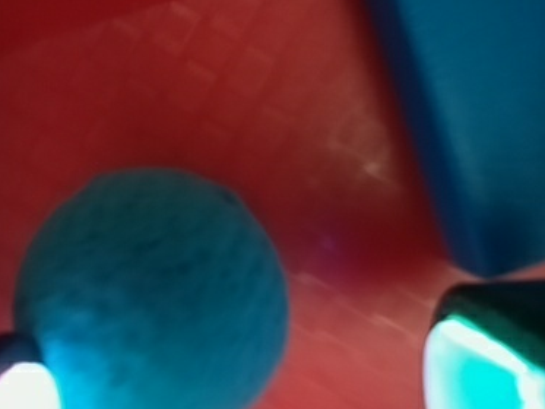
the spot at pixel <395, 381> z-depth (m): 0.110
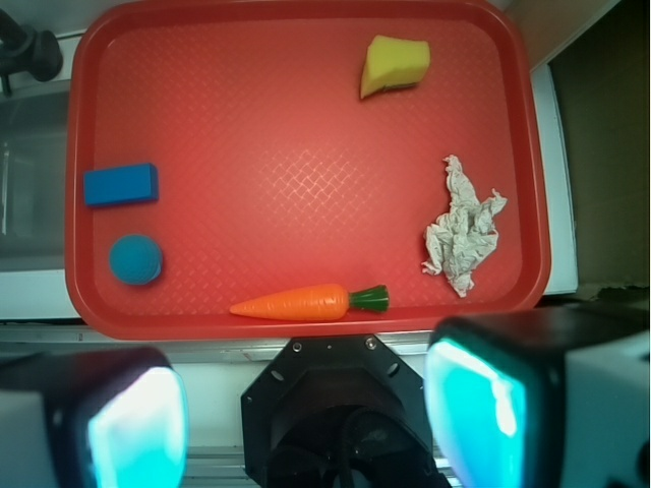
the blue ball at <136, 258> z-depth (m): 0.263
